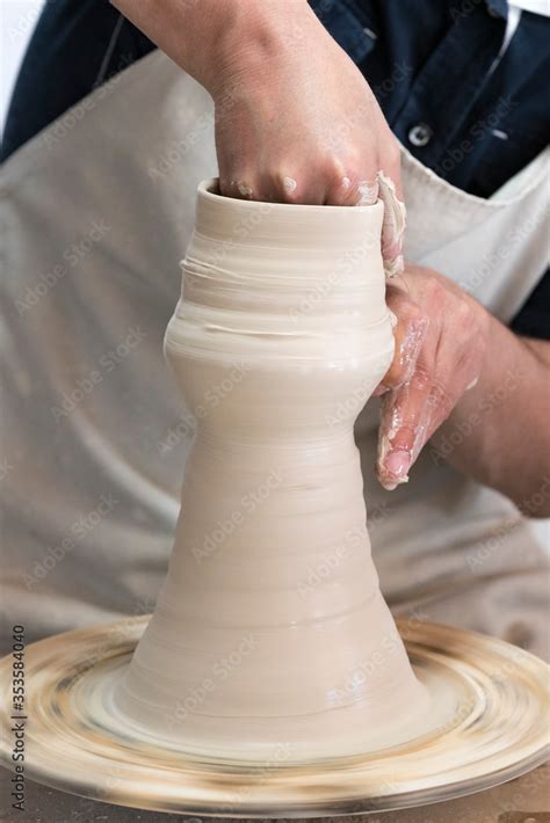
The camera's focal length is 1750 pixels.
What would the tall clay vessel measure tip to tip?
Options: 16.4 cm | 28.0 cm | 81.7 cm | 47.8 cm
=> 28.0 cm
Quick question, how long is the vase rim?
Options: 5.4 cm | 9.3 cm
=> 9.3 cm
